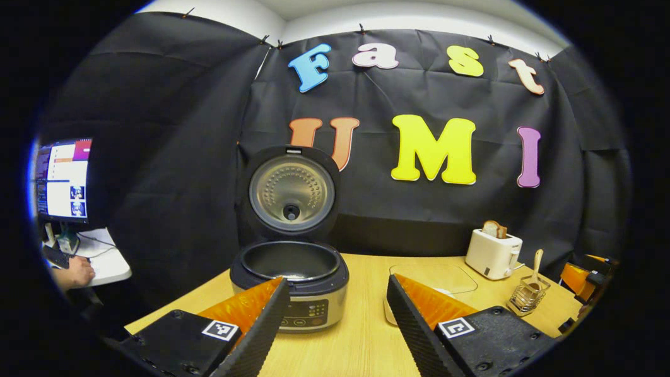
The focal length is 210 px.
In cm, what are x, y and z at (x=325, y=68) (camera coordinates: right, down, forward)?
(-5.5, -68.8, 84.2)

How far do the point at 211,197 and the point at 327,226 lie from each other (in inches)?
25.32

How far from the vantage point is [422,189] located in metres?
0.69

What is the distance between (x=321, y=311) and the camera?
0.809 ft

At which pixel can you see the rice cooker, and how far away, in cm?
[293, 281], 26.1 cm

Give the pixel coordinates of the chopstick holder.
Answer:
(525,299)

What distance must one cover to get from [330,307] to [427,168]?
0.62 meters

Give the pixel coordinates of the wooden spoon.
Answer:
(535, 268)

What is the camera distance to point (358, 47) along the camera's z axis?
2.557 feet

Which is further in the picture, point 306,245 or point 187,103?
point 187,103

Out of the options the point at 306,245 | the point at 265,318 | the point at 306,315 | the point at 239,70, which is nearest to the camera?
the point at 265,318

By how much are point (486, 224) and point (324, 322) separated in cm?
63.9

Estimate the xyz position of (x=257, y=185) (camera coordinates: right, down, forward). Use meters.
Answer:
(-0.168, -0.007, 0.412)

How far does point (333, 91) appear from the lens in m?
0.83

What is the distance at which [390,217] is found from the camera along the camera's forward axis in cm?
72.5

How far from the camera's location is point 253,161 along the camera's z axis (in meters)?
0.39

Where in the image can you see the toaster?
(493, 254)

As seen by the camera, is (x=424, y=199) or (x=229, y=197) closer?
(x=424, y=199)

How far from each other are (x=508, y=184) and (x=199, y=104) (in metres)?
1.37

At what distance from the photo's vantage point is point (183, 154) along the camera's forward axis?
26.87 inches

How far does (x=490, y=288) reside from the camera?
0.38 metres
